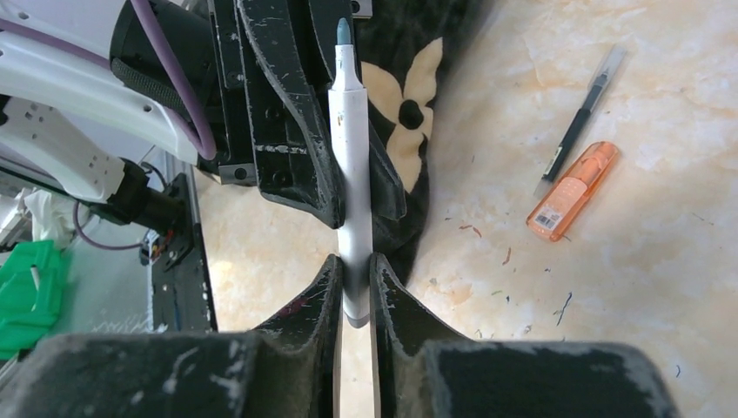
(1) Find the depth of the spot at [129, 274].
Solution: 66 centimetres.
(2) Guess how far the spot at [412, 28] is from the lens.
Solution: 35 centimetres.
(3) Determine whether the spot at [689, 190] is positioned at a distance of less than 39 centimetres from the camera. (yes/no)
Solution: Yes.
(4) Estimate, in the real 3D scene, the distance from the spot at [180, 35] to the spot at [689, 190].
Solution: 34 centimetres.
